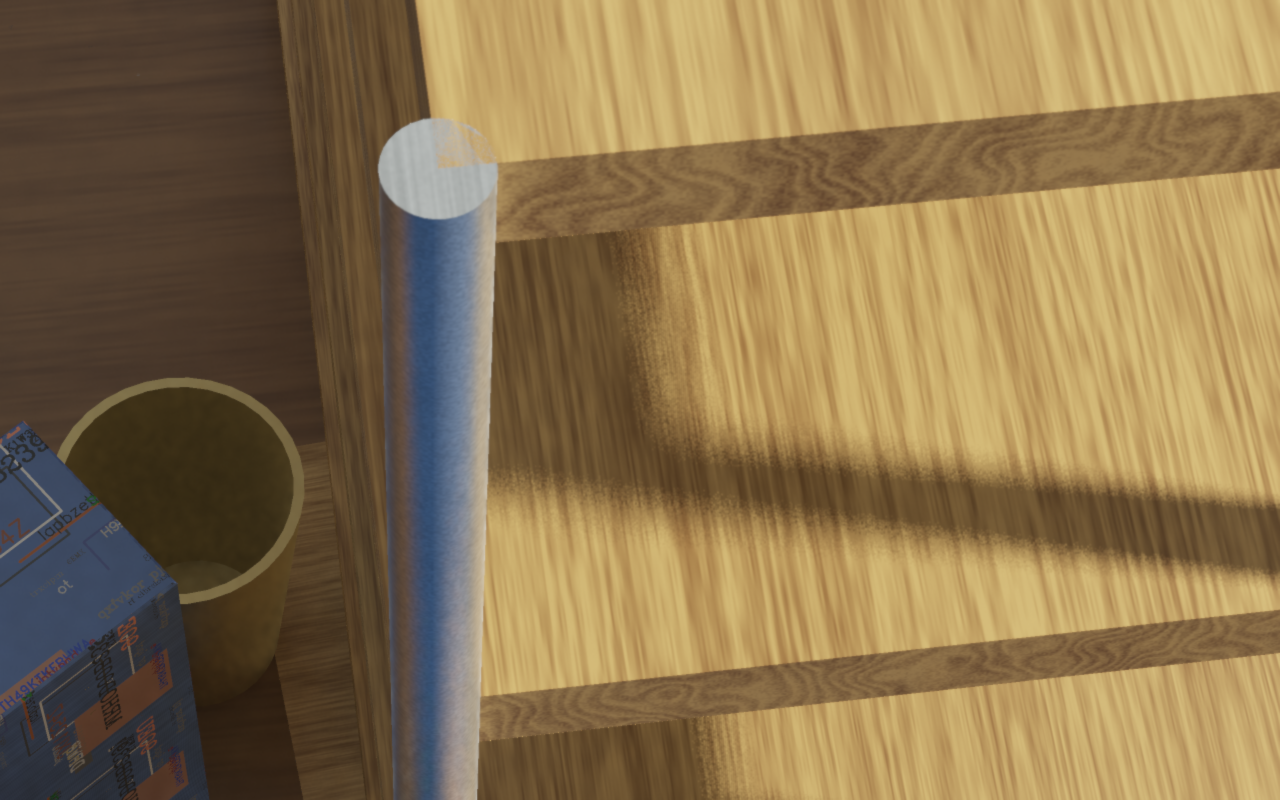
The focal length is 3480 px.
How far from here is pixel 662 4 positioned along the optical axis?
0.41 metres

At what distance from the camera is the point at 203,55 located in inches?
44.92

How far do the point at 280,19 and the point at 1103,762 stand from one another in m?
0.52

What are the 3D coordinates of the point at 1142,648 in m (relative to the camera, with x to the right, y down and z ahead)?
(0.079, 0.039, 0.547)

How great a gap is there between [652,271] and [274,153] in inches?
22.70

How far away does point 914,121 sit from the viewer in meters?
0.40

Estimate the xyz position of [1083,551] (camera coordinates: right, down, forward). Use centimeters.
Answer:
(6.9, 2.4, 54.4)

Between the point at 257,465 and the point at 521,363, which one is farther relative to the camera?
the point at 257,465

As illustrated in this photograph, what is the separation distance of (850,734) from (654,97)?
1.022ft

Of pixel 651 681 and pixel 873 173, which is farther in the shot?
pixel 651 681

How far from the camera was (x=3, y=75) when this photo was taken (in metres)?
1.13

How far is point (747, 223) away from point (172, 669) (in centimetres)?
36.5

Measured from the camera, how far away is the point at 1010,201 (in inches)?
22.58

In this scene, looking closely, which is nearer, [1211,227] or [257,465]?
[1211,227]

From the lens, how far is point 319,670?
3.407 feet

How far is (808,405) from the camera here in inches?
21.78

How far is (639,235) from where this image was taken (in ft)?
1.86
